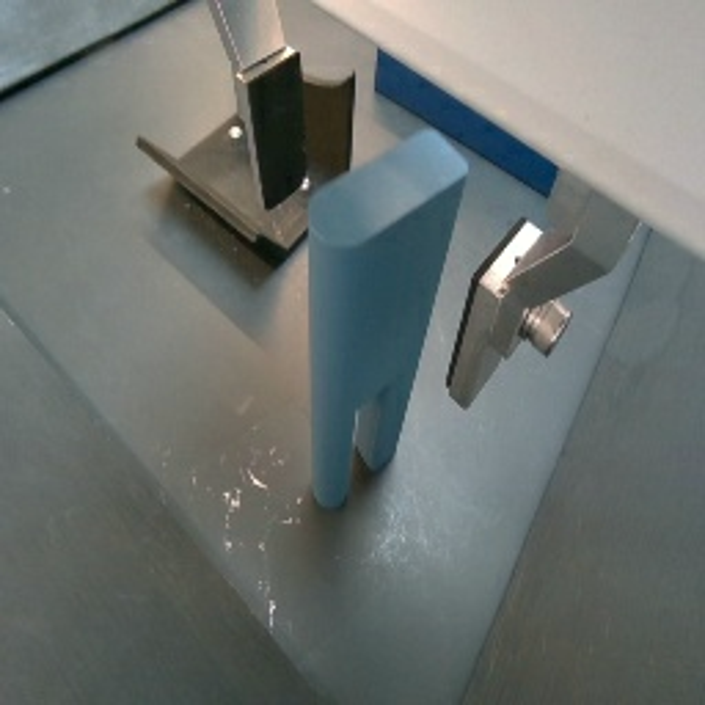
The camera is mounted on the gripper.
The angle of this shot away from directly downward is 35 deg.
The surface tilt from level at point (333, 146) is 90 deg.
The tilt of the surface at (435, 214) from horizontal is 90 deg.
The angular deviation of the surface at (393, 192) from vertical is 87 deg.
